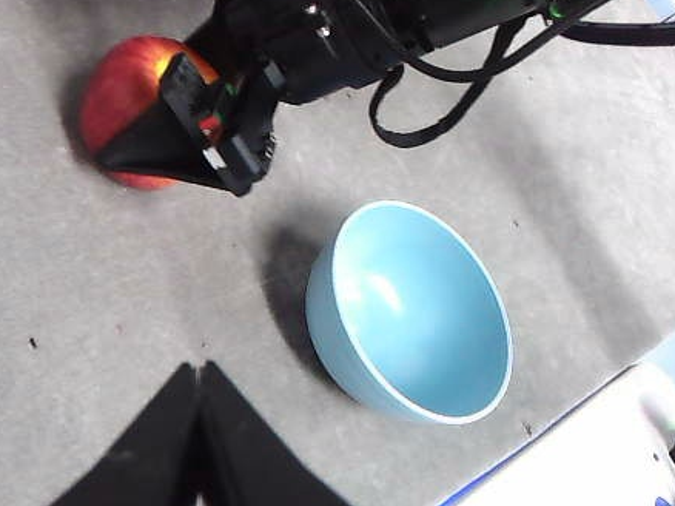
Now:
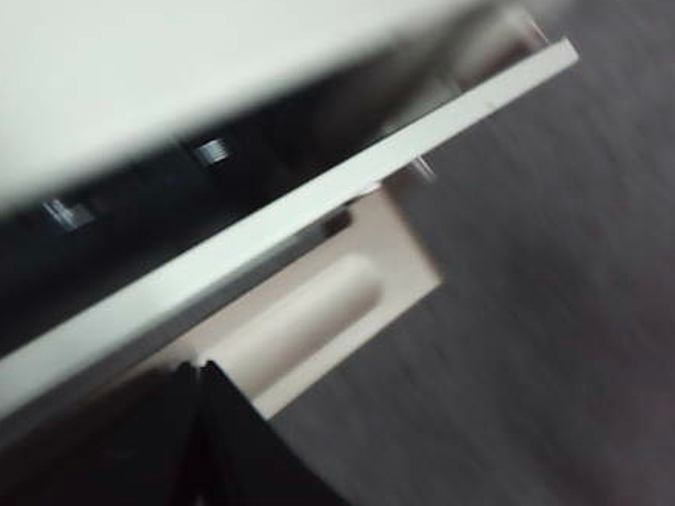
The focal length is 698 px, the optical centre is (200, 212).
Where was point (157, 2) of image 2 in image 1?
out of view
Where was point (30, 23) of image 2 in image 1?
out of view
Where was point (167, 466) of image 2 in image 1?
on the gripper
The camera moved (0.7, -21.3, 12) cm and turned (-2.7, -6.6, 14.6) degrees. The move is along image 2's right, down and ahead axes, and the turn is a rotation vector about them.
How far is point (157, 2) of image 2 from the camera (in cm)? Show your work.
Match in image 1: out of view, so can't triangulate
Depth by eye ~ 14.4 cm
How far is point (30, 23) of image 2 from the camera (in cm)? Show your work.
Match in image 1: out of view, so can't triangulate
Depth by eye ~ 13.2 cm
